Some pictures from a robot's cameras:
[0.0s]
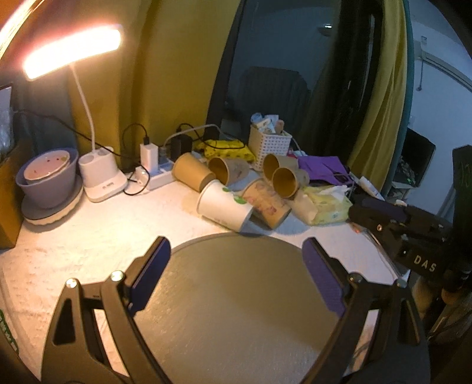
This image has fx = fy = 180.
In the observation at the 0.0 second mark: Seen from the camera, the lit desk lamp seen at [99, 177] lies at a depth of 31.3 centimetres.
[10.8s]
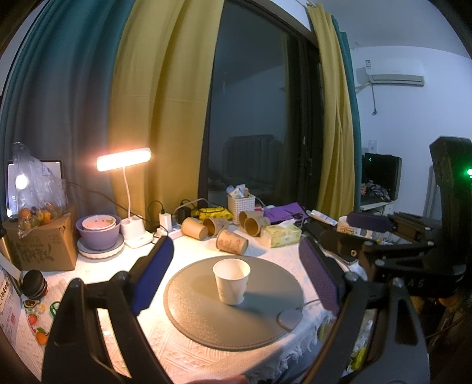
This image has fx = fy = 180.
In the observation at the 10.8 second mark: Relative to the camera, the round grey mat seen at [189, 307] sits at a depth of 30.6 centimetres.
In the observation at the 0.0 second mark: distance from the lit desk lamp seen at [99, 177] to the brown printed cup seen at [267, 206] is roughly 35.3 centimetres
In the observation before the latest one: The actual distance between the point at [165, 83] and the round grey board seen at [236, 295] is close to 41.5 centimetres.
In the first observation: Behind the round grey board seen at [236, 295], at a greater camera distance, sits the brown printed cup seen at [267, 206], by 9.9 centimetres.
